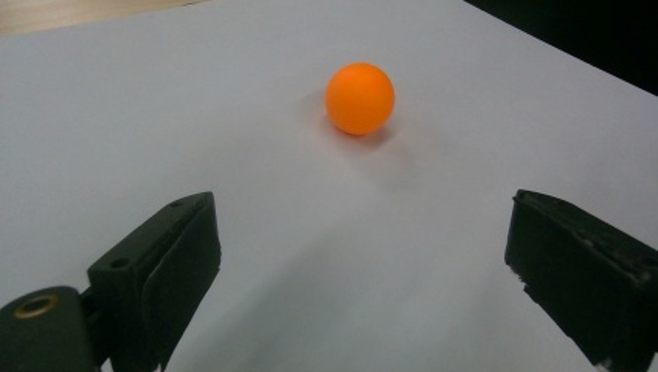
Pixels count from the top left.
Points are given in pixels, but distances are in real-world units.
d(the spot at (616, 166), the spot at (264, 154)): 24 centimeters
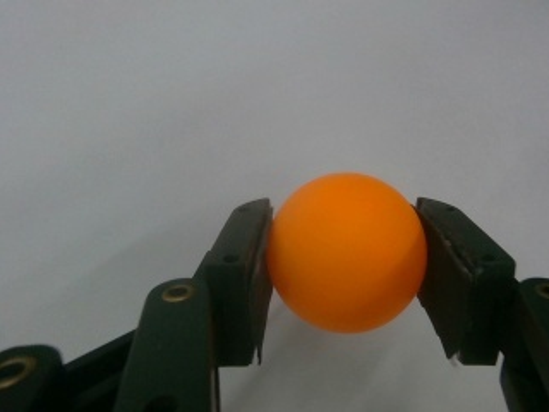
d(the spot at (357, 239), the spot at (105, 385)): 5 centimeters
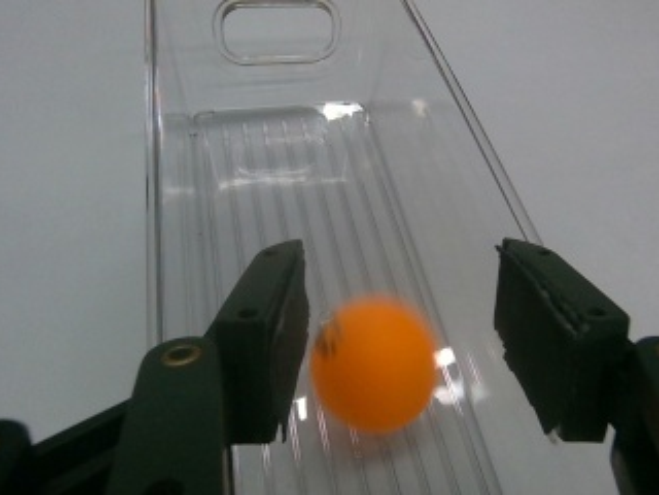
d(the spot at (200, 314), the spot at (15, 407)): 7 centimeters
